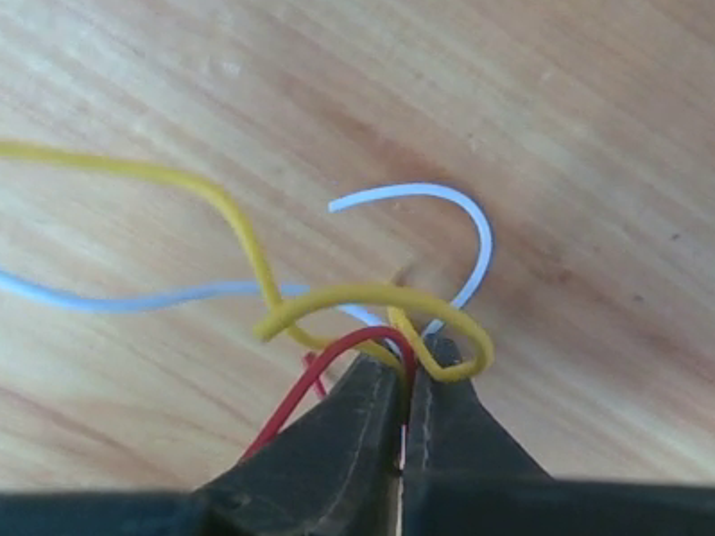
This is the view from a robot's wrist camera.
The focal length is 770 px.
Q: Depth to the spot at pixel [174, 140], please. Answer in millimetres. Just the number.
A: 141
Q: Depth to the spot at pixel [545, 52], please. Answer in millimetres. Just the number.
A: 122
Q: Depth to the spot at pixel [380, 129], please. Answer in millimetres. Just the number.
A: 133
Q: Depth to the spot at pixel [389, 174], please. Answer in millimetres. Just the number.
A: 136
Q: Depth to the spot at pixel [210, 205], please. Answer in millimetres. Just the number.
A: 145
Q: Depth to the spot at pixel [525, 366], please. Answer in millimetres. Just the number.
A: 149
